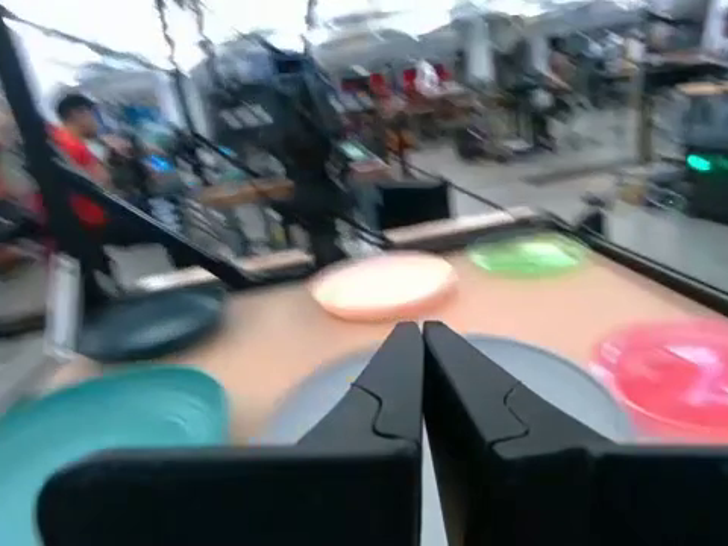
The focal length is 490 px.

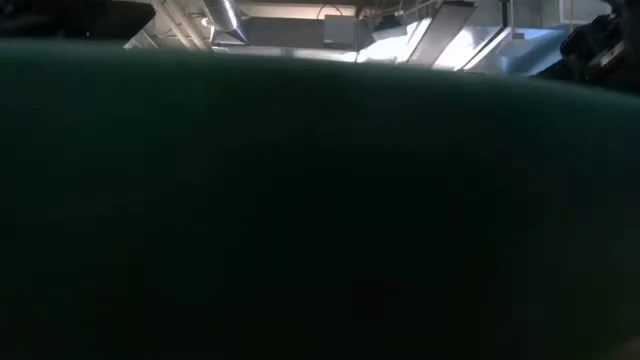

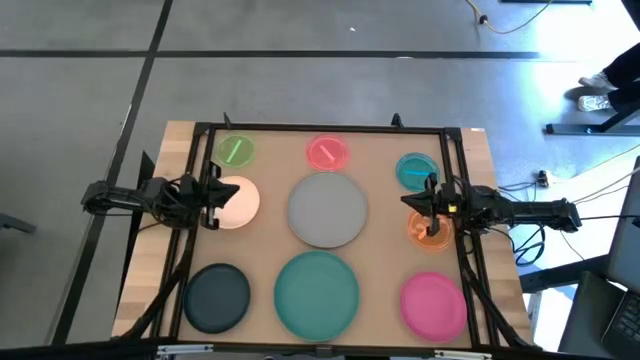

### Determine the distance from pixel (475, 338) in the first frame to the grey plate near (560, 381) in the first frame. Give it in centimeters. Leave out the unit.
9.3

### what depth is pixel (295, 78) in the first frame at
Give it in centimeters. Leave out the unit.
55.2

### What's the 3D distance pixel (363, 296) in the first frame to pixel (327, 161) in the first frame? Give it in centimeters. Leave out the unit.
19.8

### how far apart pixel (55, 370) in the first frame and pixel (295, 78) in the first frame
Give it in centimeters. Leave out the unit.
45.2

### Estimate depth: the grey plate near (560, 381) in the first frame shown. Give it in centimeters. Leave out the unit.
38.2

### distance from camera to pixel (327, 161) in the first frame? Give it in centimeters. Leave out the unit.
69.2

